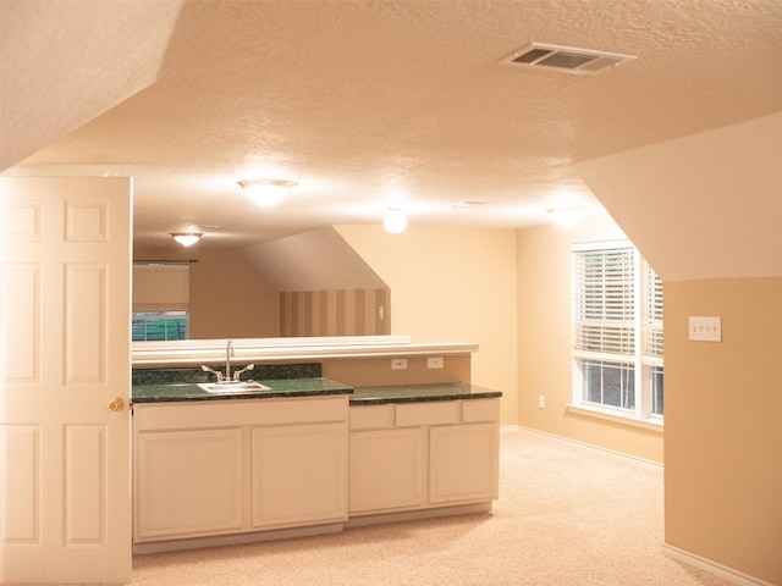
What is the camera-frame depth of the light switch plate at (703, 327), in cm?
404.3
